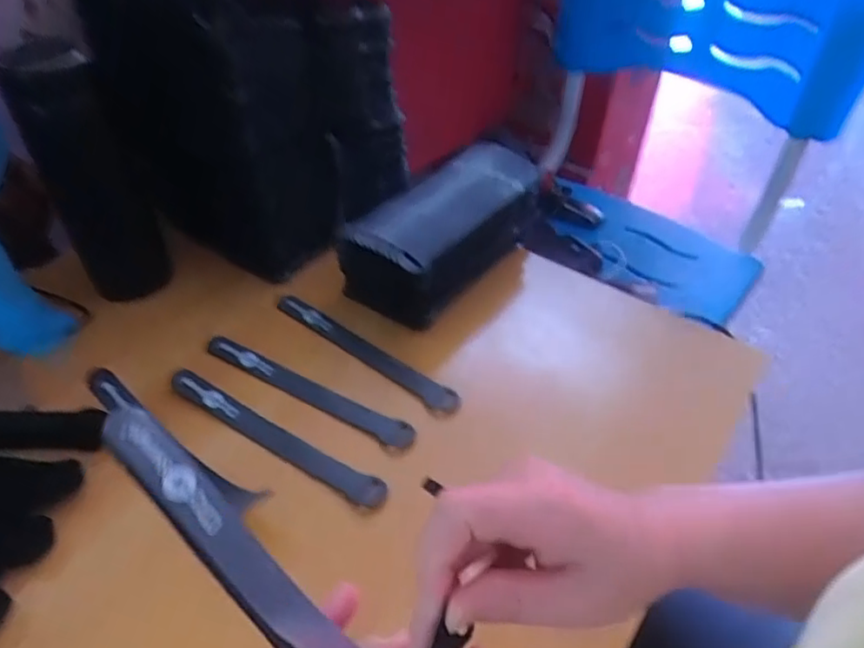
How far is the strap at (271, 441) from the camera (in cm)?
46.2
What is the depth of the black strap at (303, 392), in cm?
49.5
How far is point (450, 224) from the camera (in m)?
0.550
